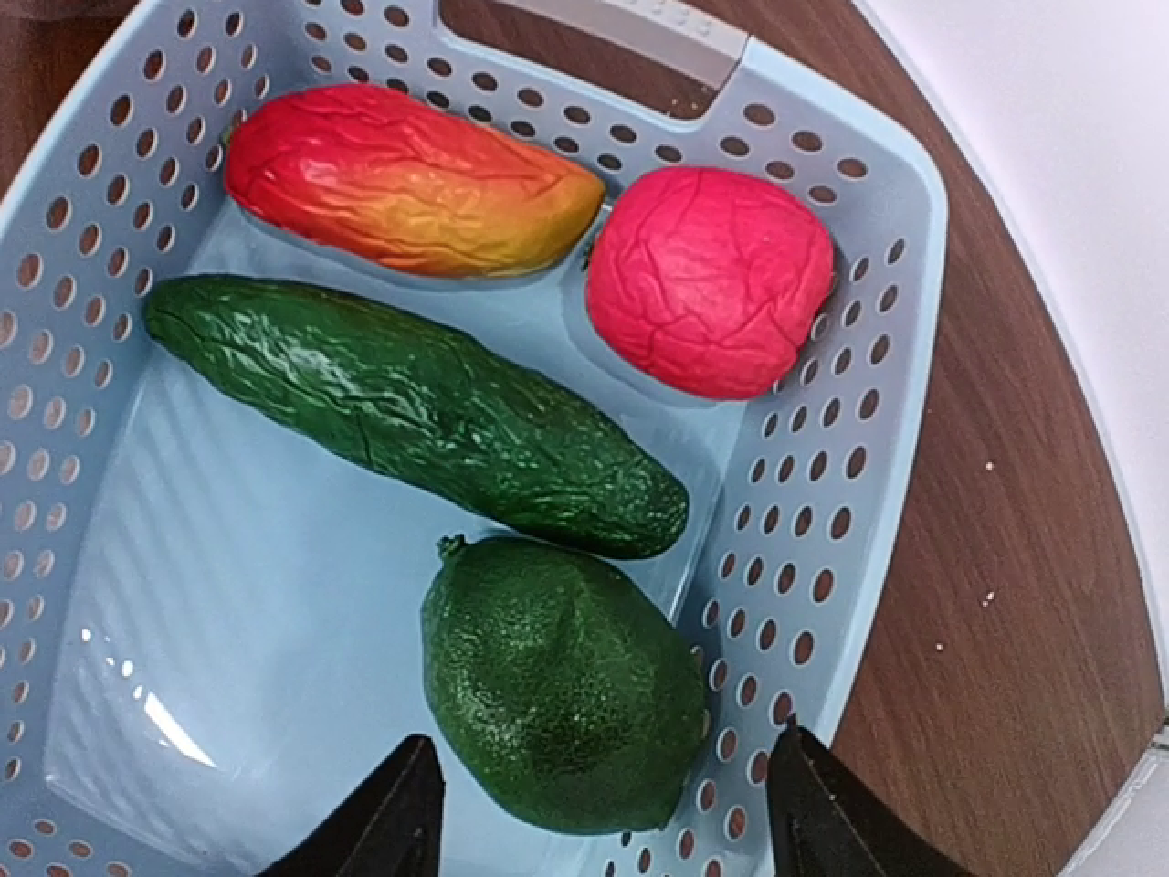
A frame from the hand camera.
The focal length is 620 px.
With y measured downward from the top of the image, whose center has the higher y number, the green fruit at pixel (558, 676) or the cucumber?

the green fruit

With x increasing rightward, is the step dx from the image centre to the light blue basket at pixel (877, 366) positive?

yes

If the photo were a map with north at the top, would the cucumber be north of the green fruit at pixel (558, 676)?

yes

